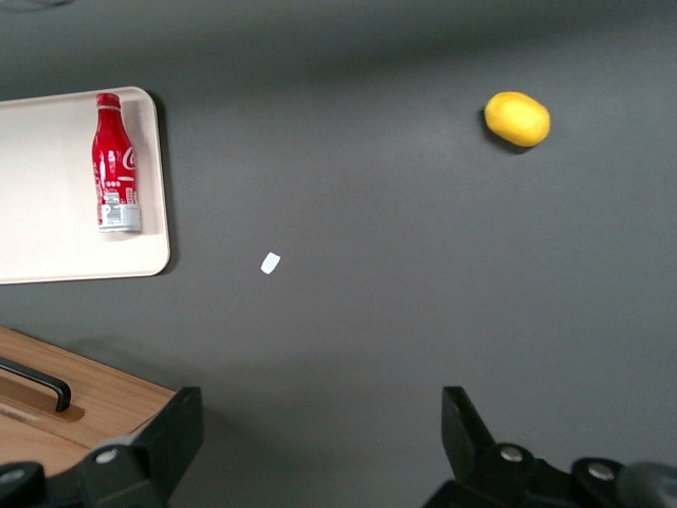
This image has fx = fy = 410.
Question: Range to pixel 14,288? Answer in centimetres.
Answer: 60

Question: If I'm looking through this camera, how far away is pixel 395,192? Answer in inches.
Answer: 21

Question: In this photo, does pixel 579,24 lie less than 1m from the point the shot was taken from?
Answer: yes

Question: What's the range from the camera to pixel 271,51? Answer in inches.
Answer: 21

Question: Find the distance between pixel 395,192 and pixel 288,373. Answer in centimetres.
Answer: 29

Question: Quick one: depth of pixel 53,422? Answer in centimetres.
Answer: 45

